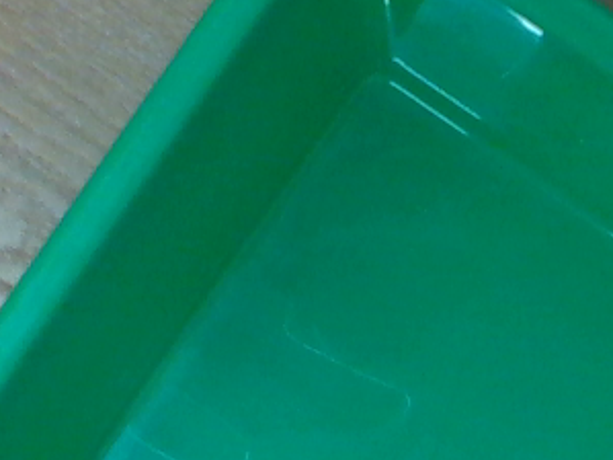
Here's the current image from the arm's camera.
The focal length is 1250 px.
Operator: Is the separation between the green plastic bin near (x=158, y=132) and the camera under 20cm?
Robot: No.
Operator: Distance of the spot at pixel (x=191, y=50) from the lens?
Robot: 29.4cm.
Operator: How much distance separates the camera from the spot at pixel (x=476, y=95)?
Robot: 40.0cm.
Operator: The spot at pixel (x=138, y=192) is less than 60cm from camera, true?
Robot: Yes.
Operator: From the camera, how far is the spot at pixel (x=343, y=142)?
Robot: 42.9cm.
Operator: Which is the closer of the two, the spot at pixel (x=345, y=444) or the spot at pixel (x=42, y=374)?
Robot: The spot at pixel (x=42, y=374).
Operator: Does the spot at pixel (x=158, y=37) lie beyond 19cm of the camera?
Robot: Yes.
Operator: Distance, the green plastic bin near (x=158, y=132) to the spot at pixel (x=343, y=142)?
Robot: 14.3cm.
